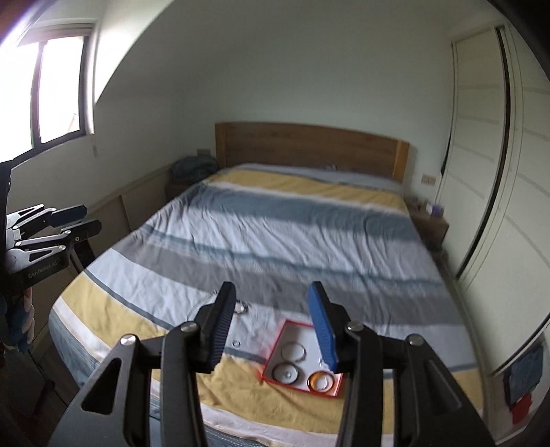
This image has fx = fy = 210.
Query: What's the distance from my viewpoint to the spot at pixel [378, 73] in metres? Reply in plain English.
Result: Looks like 1.32 m.
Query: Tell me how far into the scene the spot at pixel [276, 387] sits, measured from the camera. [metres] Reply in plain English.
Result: I'd estimate 0.45 m.
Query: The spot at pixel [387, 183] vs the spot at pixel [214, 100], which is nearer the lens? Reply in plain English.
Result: the spot at pixel [387, 183]
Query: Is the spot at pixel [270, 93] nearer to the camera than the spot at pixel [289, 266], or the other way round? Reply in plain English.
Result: It looks like the spot at pixel [289, 266] is nearer.
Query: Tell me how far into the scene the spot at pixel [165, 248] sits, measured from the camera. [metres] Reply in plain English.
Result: Somewhere near 0.93 m.
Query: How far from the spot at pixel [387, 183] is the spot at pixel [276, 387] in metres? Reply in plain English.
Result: Best guess: 1.67 m.
